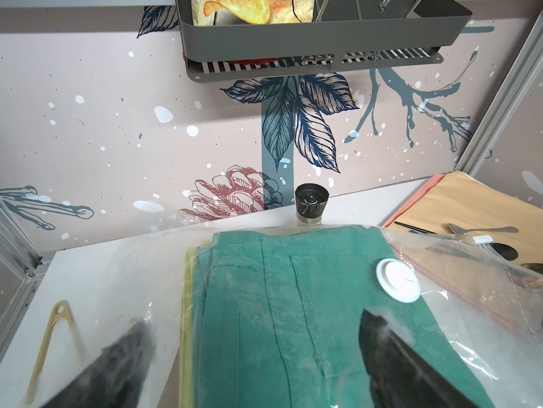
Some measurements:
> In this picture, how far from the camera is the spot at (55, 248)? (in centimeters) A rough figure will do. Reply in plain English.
The spot at (55, 248) sits 49 cm from the camera.
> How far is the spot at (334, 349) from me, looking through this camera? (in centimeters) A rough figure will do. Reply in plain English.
The spot at (334, 349) appears at a camera distance of 23 cm.
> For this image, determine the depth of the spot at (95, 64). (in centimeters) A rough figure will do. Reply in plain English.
Seen from the camera, the spot at (95, 64) lies at a depth of 35 cm.
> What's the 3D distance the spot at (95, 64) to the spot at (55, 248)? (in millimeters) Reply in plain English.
Going straight from the spot at (95, 64) to the spot at (55, 248) covers 400 mm.
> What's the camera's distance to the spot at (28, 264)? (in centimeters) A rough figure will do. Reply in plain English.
The camera sees the spot at (28, 264) at a depth of 46 cm.
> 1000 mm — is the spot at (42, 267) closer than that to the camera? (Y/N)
Y
